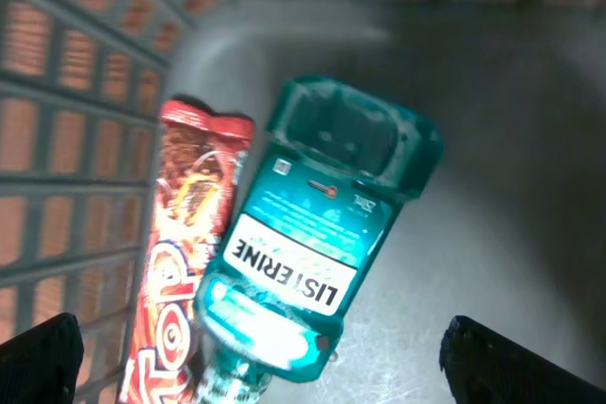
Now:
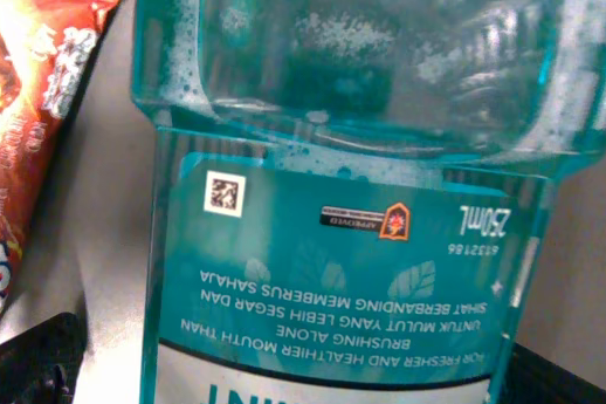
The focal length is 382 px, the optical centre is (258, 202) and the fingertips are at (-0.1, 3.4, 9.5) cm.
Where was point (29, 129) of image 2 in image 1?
[227, 190]
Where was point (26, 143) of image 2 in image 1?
[227, 195]
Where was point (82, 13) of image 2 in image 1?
[241, 145]
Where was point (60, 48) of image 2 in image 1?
[235, 159]
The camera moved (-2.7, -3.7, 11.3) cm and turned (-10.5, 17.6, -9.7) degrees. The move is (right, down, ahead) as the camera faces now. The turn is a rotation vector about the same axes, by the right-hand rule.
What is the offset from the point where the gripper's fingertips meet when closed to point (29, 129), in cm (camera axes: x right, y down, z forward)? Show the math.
In image 1: (227, 190)
Lens distortion: small
Without the rotation = (227, 190) rotated by (10.5, -17.6, 9.7) degrees = (109, 98)
Parallax in x = 109 - 29 = 80 px
Pixels from centre = 109 - 258 = -149 px
Depth = (focal length · move right - pixels from centre · move ahead) / parallax = (382 · (-2.7) - (-149) · 11.3) / 80 = (-1031.4 - (-1683.7)) / 80 = 652.3 / 80 = 8.2 cm
Right of the camera = (x - centre x) · depth / focal length = (29 - 258) · 8.2 / 382 = -4.9 cm
Down from the camera = (y - centre y) · depth / focal length = (129 - 202) · 8.2 / 382 = -1.6 cm
Offset = (right, down, depth) - fingertips = (-4.9, -1.6, 8.2) - (-0.1, 3.4, 9.5) = (-4.8, -5.0, -1.3) cm
Would closing now pinch that exact spot? no
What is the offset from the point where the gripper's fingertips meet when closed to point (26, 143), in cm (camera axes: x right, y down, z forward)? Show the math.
In image 1: (227, 195)
Lens distortion: small
Without the rotation = (227, 195) rotated by (10.5, -17.6, 9.7) degrees = (108, 104)
Parallax in x = 108 - 26 = 82 px
Pixels from centre = 108 - 258 = -150 px
Depth = (focal length · move right - pixels from centre · move ahead) / parallax = (382 · (-2.7) - (-150) · 11.3) / 82 = (-1031.4 - (-1695)) / 82 = 663.6 / 82 = 8.1 cm
Right of the camera = (x - centre x) · depth / focal length = (26 - 258) · 8.1 / 382 = -4.9 cm
Down from the camera = (y - centre y) · depth / focal length = (143 - 202) · 8.1 / 382 = -1.3 cm
Offset = (right, down, depth) - fingertips = (-4.9, -1.3, 8.1) - (-0.1, 3.4, 9.5) = (-4.8, -4.7, -1.4) cm
Would closing now pinch that exact spot? no
